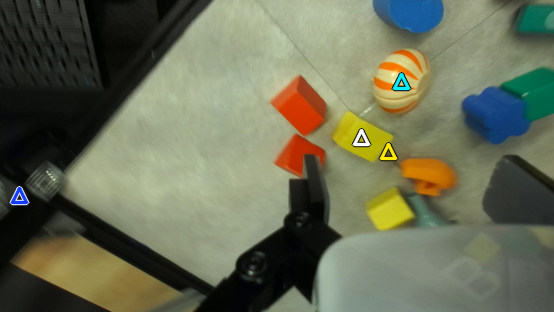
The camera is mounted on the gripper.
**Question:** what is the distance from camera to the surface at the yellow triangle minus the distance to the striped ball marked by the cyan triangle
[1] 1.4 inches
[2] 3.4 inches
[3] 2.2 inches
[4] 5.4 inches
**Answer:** 2

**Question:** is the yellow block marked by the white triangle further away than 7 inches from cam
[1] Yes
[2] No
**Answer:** 1

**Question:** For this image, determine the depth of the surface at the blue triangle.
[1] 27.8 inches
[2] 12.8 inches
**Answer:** 2

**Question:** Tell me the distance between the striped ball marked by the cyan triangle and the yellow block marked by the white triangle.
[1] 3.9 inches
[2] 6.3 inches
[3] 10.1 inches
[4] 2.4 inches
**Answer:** 4

